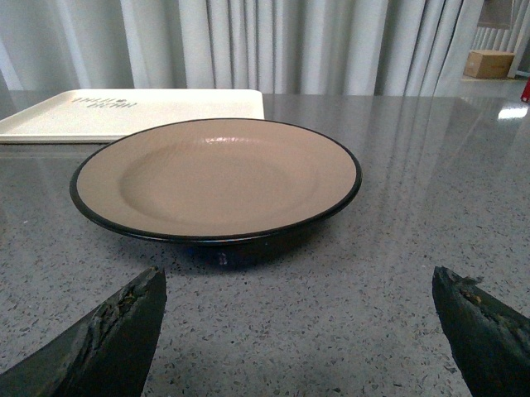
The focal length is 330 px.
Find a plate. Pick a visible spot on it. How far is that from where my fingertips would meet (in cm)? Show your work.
Where the fingertips would meet: pixel (291, 276), depth: about 10.0 cm
Plate: pixel (214, 181), depth: about 29.5 cm
Ahead = object depth - fingertip depth = 29.5 - 10.0 = 19.5 cm
Right of the fingertips: about -5.4 cm
Down from the fingertips: about -4.1 cm
Straight-line distance = sqrt(ahead^2 + right^2 + down^2) = sqrt(19.5^2 + (-5.4)^2 + (-4.1)^2) = 20.6 cm
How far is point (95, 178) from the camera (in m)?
0.246
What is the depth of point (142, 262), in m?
0.232
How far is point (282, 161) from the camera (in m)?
0.318
